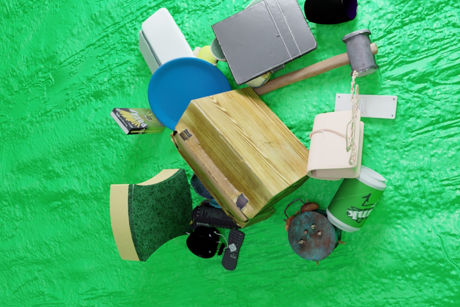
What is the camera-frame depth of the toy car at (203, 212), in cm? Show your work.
Opposite edges: (206, 199), (206, 226)
Actual size across the line of sight: about 7.6 cm
Size in the image = 226 - 199 = 27 px
Focal length: about 410 px
Depth = focal length * actual size / size in the image = 410 * 7.6 / 27 = 115.4 cm
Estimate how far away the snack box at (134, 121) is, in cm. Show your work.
Opposite edges: (110, 113), (164, 127)
Actual size across the line of sight: about 15.9 cm
Size in the image = sqrt((164 - 110)^2 + (127 - 113)^2) = 56 px
Depth = focal length * actual size / size in the image = 410 * 15.9 / 56 = 116.4 cm
